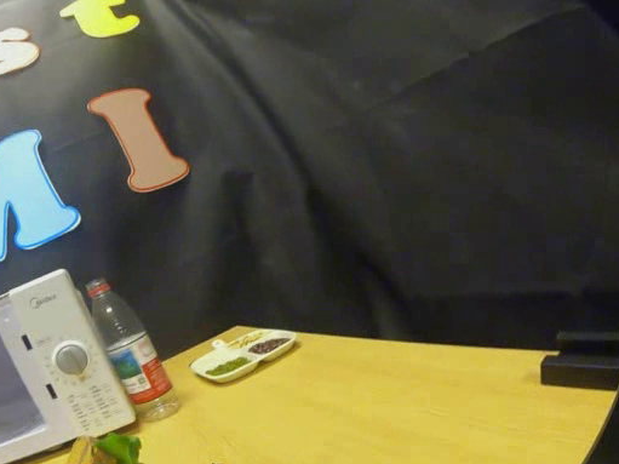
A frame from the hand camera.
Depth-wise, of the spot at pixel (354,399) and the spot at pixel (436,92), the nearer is the spot at pixel (354,399).
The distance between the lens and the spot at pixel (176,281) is 78.0 cm.
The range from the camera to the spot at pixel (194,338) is 76.9 cm.
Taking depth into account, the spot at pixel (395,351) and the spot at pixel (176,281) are 51.6 cm apart.
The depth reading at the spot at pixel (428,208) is 67.3 cm.
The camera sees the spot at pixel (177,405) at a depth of 43.4 cm.
